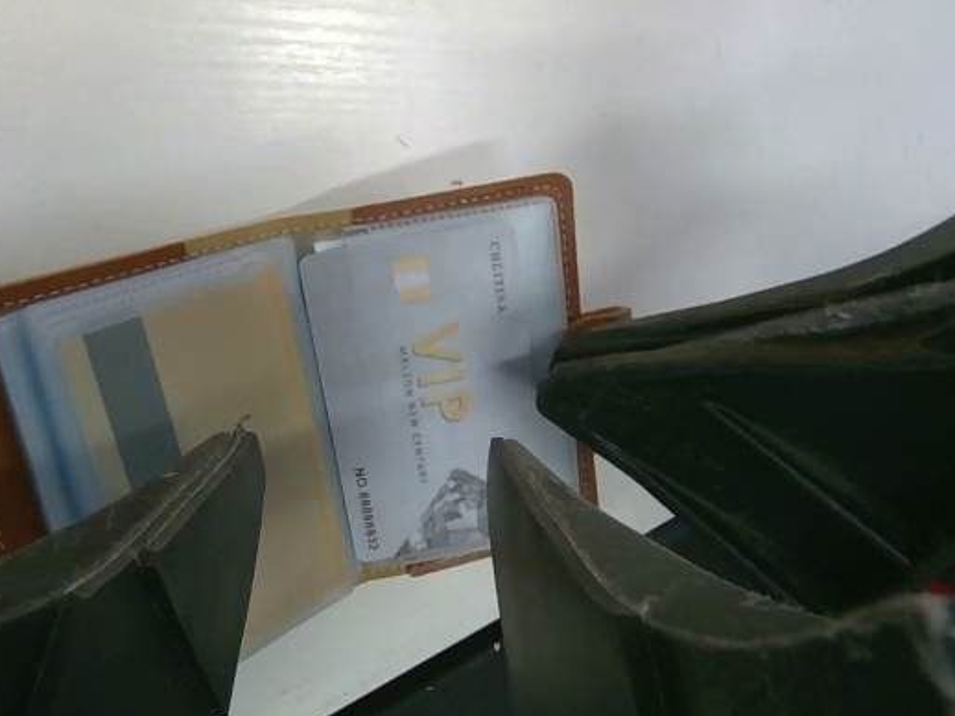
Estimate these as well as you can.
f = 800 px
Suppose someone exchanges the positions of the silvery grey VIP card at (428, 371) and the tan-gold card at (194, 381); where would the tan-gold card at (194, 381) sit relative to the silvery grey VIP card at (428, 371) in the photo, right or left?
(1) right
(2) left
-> 1
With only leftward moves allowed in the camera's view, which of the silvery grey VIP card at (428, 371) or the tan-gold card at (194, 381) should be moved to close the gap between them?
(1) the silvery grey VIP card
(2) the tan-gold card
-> 1
